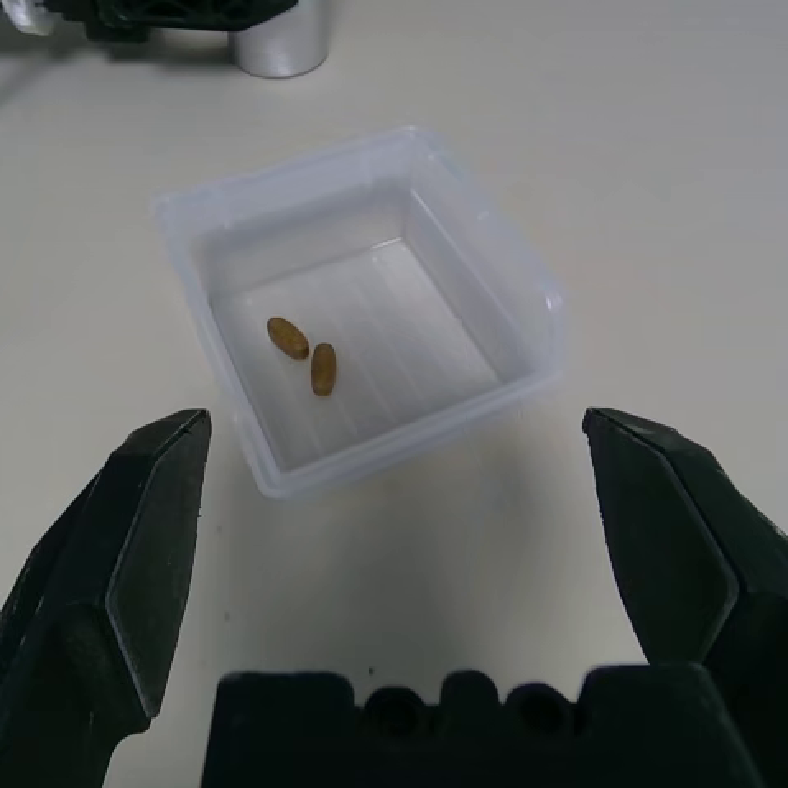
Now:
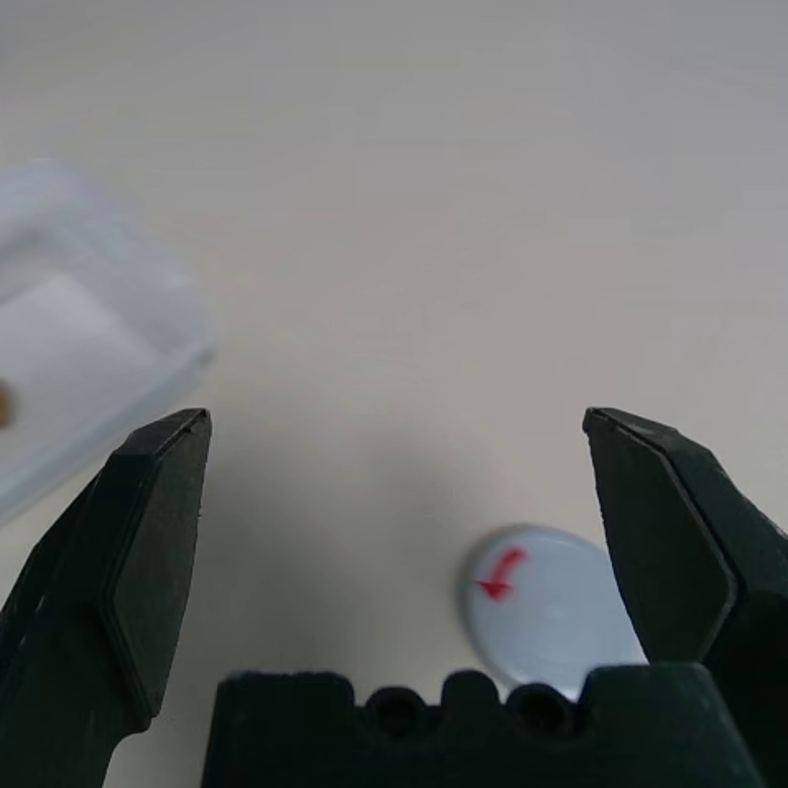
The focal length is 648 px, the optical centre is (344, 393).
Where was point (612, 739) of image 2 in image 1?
on the gripper
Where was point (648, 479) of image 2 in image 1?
on the gripper
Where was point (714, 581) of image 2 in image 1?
on the gripper
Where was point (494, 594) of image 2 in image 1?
out of view
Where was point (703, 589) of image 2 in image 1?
on the gripper
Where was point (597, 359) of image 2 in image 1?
out of view
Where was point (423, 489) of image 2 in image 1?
hidden
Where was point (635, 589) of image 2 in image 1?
on the gripper
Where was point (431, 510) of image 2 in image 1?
hidden
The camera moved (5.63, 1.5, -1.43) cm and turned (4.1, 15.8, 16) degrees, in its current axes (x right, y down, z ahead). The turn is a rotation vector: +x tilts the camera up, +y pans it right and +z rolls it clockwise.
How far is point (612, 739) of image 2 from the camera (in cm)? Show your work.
Match in image 1: it moves with the camera, so can't triangulate
Estimated depth ≈ 5.5 cm
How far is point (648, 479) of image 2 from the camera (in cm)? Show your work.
Match in image 1: it moves with the camera, so can't triangulate
Estimated depth ≈ 9.9 cm
